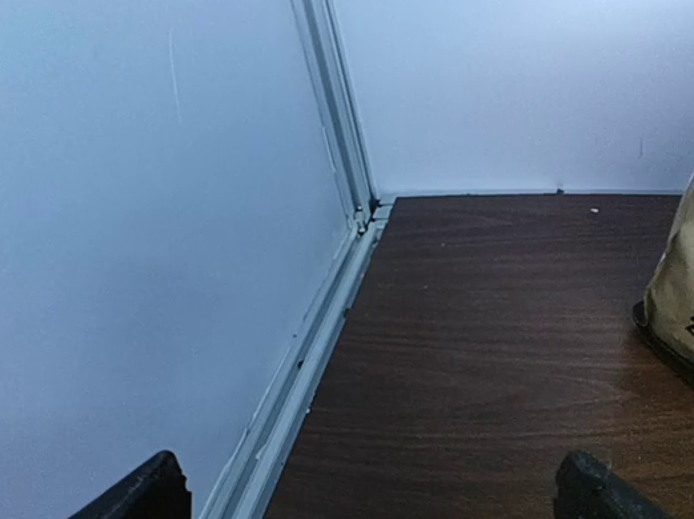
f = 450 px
Q: How long would a straight line from the spot at (424, 474) to the spot at (325, 454) be in centimetres?
A: 5.9 cm or so.
Q: How long would a straight line from the spot at (212, 165) to the spot at (332, 313) be in centimetres?
A: 14.7 cm or so.
Q: How long would a straight line from the spot at (12, 131) to the spot at (557, 306) be in centimetres?
A: 33.7 cm or so.
Q: Let me know the depth of the spot at (557, 306). (in centimetres)
A: It's 29.3 cm away.
Q: For this image, determine the depth of the spot at (325, 454). (in centimetres)
A: 24.3 cm.
Q: So how far away from us is the spot at (12, 131) in this picture in centimetres?
A: It's 15.1 cm away.
Q: please estimate depth for the spot at (212, 165)
(in centimetres)
A: Its depth is about 28.1 cm.
Q: What depth does the camera see the spot at (83, 370) at in centimetres?
A: Around 18.7 cm.
